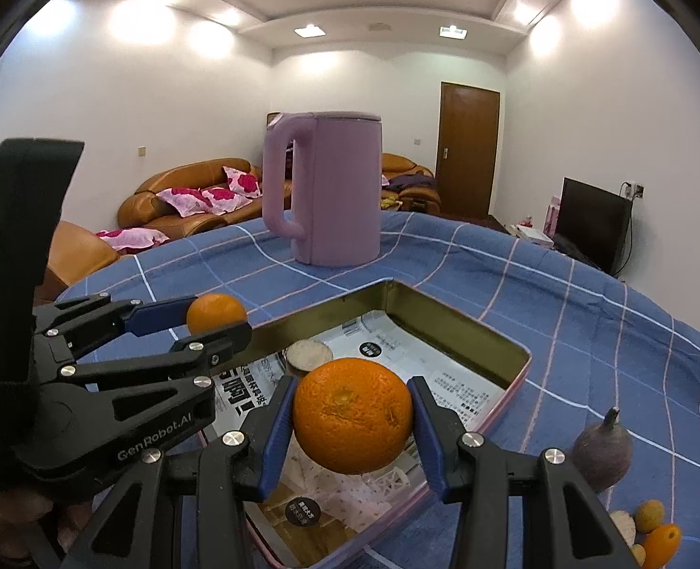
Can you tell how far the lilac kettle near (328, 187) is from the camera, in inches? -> 14.1 in from the camera.
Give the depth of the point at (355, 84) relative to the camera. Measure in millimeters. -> 3520 mm from the camera.
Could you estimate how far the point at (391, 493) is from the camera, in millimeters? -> That's 128 mm.
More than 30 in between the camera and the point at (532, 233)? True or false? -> True.
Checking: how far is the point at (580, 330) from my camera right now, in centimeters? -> 25.4 cm, roughly.
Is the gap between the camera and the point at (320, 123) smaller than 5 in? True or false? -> False.
